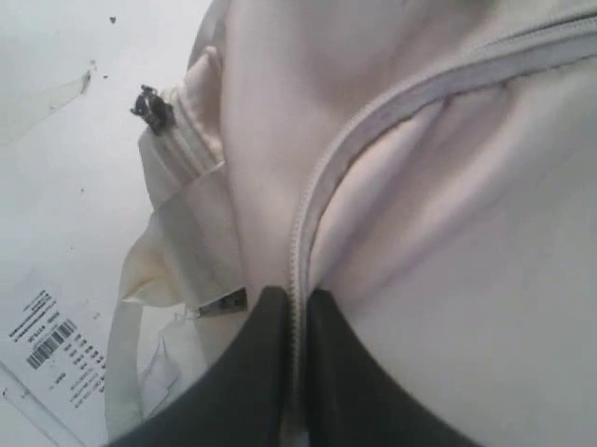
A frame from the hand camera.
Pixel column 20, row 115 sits 0.29 meters from the camera.
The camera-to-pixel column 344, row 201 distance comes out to 0.12 meters.
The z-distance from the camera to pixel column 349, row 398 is 0.07 meters.
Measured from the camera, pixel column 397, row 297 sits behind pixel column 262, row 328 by 0.05 meters.
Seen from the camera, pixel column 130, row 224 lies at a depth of 0.28 meters.
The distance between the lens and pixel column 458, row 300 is 0.14 meters.
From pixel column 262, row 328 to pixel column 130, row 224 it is 0.21 meters.
